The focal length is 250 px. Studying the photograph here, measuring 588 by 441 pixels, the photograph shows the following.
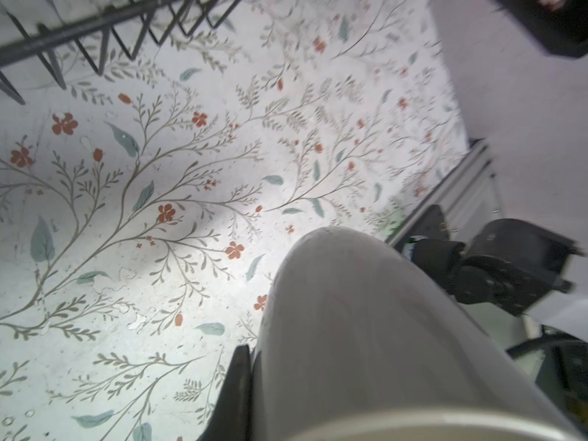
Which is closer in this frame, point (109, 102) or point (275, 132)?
point (109, 102)

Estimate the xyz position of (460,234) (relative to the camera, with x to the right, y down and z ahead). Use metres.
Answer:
(0.292, 0.023, 0.486)

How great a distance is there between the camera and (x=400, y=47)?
391 mm

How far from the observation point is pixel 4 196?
0.481 feet

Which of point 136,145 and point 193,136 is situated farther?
point 193,136

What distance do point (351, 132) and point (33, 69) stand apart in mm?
317

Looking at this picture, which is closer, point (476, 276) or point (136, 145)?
point (136, 145)

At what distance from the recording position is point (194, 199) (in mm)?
221

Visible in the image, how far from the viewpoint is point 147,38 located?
0.645 feet

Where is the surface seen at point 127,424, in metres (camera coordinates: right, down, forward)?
(-0.140, 0.162, 0.192)

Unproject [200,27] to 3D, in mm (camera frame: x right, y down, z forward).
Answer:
(-89, -171, 222)

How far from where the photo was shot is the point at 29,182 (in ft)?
0.506

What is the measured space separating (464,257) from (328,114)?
0.726 ft

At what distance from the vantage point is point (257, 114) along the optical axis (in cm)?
25.8

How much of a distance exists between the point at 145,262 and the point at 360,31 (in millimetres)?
377

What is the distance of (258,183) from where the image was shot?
259mm

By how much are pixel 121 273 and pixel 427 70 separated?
50.8 centimetres

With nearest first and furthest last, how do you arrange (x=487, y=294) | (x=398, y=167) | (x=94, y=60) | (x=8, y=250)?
(x=8, y=250) < (x=94, y=60) < (x=487, y=294) < (x=398, y=167)

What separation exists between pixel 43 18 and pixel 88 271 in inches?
7.06

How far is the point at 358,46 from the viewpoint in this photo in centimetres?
34.2

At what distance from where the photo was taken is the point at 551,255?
0.905 ft

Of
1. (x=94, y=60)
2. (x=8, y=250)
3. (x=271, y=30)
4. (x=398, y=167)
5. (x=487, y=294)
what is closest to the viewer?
(x=8, y=250)

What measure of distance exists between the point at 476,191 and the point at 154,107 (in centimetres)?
56.0
